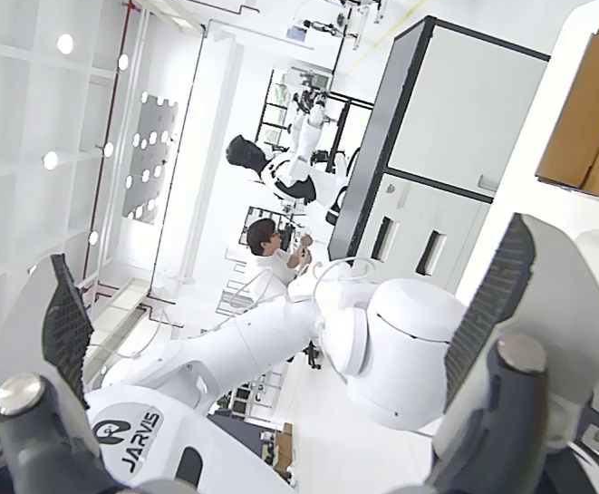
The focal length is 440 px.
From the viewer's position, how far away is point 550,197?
26.99 inches

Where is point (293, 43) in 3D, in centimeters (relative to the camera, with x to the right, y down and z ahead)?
(-14.5, -280.2, 596.5)

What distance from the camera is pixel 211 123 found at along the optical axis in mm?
6306

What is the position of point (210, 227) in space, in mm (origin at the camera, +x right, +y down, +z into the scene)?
(-1414, -249, 6577)

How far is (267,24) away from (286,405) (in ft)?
17.771

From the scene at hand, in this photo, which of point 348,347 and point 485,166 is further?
point 485,166

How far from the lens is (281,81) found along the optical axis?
594.1 centimetres

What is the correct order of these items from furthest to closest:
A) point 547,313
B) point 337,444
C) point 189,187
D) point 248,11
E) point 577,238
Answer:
1. point 189,187
2. point 248,11
3. point 337,444
4. point 577,238
5. point 547,313

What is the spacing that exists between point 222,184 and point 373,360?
20.743 ft

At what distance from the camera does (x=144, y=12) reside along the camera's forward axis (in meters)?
5.922

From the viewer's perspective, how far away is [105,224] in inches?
247.48

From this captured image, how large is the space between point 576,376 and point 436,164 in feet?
3.604

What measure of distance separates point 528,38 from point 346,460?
3362 millimetres

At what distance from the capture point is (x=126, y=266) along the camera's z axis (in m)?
6.655

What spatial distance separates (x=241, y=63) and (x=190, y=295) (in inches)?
138.72

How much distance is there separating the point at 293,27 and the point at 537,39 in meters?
4.295

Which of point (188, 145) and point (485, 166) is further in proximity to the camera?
point (188, 145)

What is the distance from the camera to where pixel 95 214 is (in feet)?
20.365

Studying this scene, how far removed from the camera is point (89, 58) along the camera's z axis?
5140 mm

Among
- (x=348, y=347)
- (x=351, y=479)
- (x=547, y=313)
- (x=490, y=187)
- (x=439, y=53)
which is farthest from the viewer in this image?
(x=351, y=479)

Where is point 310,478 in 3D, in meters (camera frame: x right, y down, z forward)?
(0.075, 2.416, 4.513)

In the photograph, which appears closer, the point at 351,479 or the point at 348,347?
the point at 348,347

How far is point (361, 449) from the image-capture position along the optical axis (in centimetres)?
342.0
